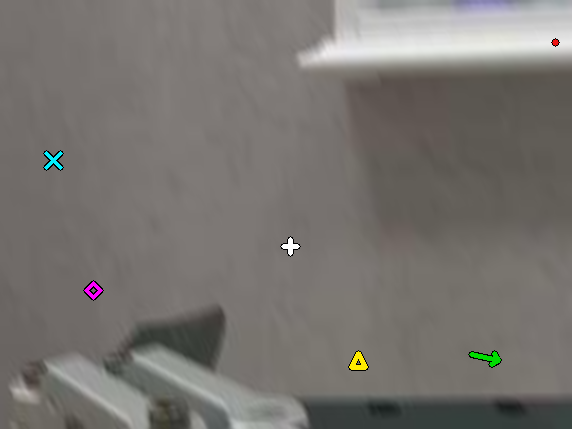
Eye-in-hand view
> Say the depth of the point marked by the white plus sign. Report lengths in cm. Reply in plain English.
About 73 cm.
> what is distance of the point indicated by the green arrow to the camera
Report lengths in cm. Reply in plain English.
That's 68 cm.
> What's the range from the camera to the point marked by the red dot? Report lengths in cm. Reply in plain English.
Estimated at 54 cm.
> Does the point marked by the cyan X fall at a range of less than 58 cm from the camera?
No.
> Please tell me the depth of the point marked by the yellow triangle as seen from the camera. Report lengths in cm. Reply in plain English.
The camera is 72 cm from the point marked by the yellow triangle.
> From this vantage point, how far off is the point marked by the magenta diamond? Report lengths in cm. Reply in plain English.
Roughly 80 cm.
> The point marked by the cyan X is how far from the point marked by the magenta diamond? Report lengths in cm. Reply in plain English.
Somewhere around 12 cm.
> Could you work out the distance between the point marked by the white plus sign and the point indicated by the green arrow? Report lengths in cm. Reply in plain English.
Straight line: 19 cm.
